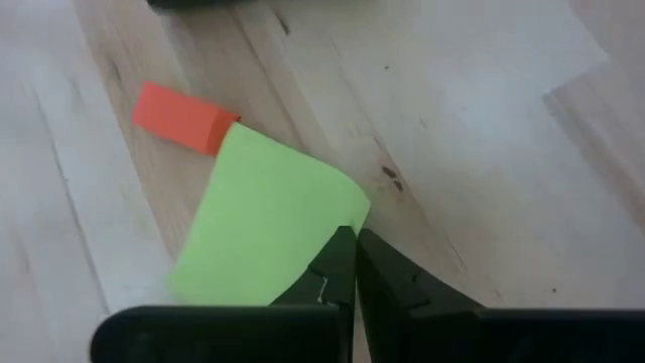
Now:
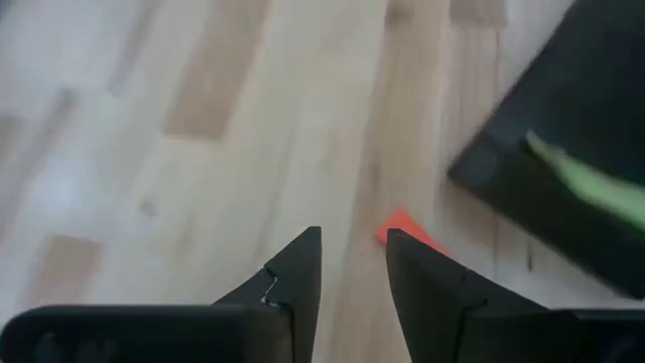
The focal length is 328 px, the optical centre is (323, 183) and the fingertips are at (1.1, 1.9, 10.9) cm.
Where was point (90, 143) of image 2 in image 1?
out of view
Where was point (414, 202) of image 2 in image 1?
[158, 61]
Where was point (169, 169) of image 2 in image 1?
out of view
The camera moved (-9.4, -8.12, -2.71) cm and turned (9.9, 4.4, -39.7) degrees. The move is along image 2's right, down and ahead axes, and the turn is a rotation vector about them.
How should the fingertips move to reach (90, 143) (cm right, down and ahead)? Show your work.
Match in image 1: out of view, so can't triangulate
Estimated depth: about 21.8 cm
Right of the camera: about -15.7 cm
Down from the camera: about -2.7 cm
From the fingertips = (right, down, depth) - fingertips = (-15.7, -2.7, 21.8) - (1.1, 1.9, 10.9) = (-16.8, -4.6, 10.9) cm
Would closing now pinch that exact spot? no
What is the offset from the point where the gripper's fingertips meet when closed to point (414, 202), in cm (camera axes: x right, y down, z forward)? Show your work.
Match in image 1: (158, 61)
Lens distortion: small
With the camera's turn undone = (158, 61) rotated by (-9.9, -4.4, 39.7) degrees = (235, 35)
Parallax in x = 235 - 414 = -179 px
Pixels from centre = 235 - 323 = -88 px
Depth = (focal length * move right - pixels from centre * move ahead) / parallax = (328 * (-9.4) - (-88) * (-2.71)) / (-179) = (-3083.2 - 238.48) / (-179) = -3321.68 / (-179) = 18.6 cm
Right of the camera = (x - centre x) * depth / focal length = (414 - 323) * 18.6 / 328 = 5.2 cm
Down from the camera = (y - centre y) * depth / focal length = (202 - 183) * 18.6 / 328 = 1.1 cm
From the fingertips = (right, down, depth) - fingertips = (5.2, 1.1, 18.6) - (1.1, 1.9, 10.9) = (4.1, -0.8, 7.7) cm
Would closing now pinch that exact spot? no
